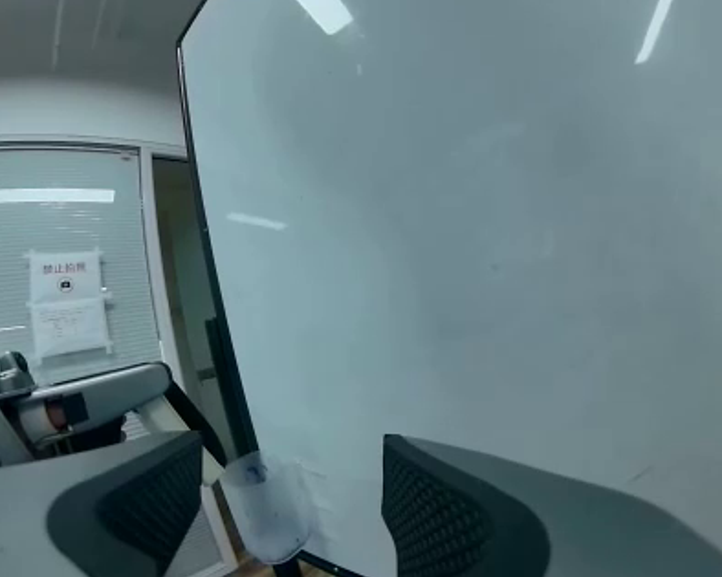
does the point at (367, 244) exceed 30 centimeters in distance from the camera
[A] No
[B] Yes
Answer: A
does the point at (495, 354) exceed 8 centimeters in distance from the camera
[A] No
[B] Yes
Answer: B
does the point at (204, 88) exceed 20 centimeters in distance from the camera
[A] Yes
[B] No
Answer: A
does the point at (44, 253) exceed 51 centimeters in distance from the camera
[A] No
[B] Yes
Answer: B
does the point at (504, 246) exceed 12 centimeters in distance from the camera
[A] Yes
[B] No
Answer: A
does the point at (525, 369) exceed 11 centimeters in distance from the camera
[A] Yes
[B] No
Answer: A
